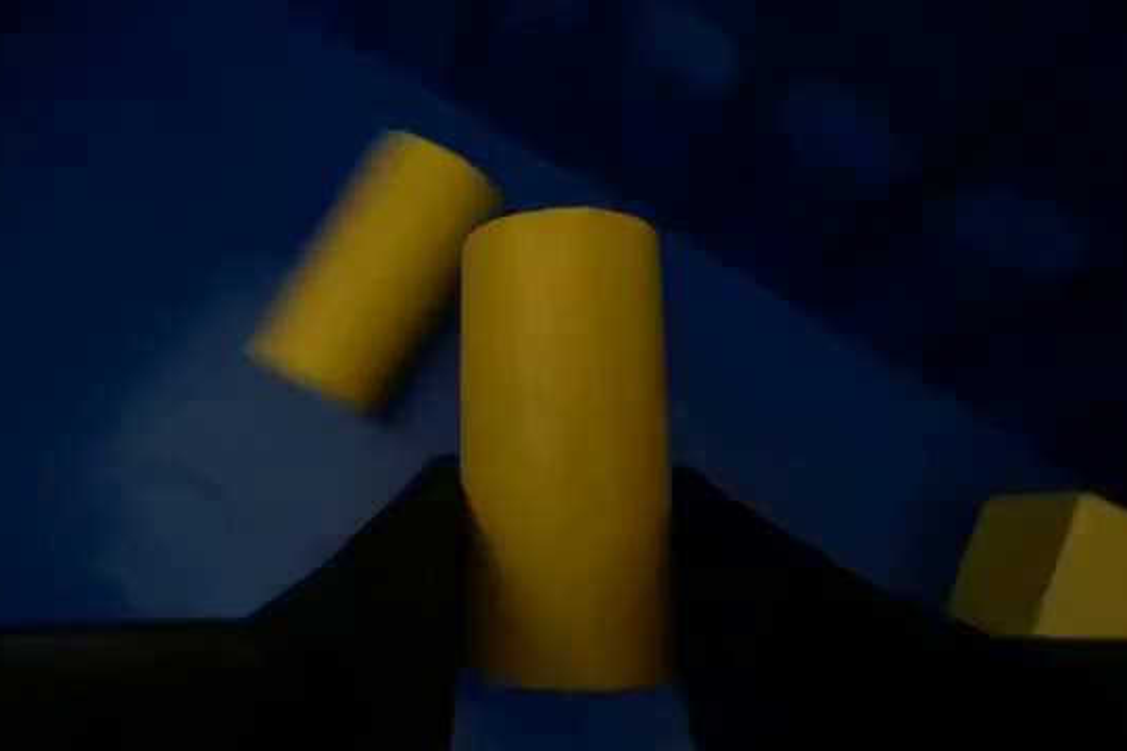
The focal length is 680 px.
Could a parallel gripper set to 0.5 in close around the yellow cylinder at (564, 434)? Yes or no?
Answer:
no
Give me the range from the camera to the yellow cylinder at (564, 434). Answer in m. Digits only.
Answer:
0.089
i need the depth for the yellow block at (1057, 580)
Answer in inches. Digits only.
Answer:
4.6
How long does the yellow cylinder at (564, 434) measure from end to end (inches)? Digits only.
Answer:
2.5
